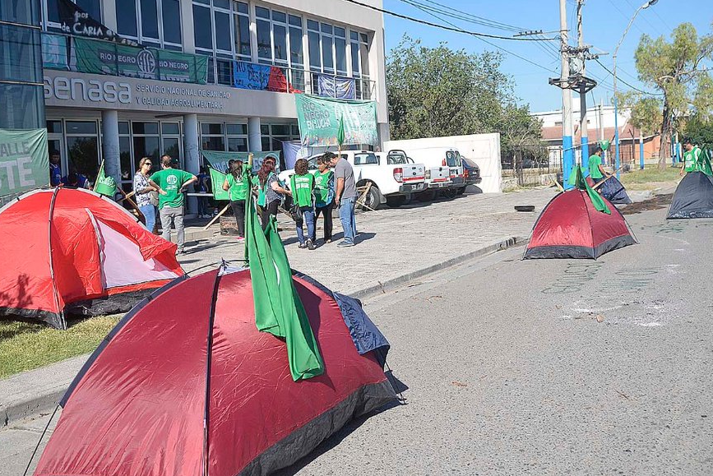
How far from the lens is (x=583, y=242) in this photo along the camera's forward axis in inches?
488

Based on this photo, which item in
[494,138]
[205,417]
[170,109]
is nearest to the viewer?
[205,417]

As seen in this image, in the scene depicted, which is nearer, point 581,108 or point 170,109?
point 170,109

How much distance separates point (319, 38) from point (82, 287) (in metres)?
23.2

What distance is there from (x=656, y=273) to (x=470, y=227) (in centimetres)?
788

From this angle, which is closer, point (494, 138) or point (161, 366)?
point (161, 366)

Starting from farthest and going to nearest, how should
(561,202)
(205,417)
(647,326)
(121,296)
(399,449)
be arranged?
(561,202), (121,296), (647,326), (399,449), (205,417)

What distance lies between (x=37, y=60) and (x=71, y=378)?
9969 millimetres

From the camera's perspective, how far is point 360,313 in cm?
558

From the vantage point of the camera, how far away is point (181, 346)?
4.37 metres

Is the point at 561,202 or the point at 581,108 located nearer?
the point at 561,202

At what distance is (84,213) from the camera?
905 centimetres

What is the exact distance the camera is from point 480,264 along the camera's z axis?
13271mm

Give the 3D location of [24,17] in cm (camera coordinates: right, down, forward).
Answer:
(-630, -418, 1428)

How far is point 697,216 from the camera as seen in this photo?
18.2 metres

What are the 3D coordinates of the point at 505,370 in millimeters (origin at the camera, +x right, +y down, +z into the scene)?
(1235, 1098, 6437)

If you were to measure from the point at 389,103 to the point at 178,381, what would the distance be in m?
40.7

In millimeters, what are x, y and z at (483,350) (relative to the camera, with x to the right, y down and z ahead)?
(1171, 1041, 7160)

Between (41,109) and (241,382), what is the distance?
39.6 feet

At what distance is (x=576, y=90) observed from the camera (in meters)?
31.6

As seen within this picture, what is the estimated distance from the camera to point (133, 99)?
848 inches

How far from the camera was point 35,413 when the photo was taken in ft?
19.8

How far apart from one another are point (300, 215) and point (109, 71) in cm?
897
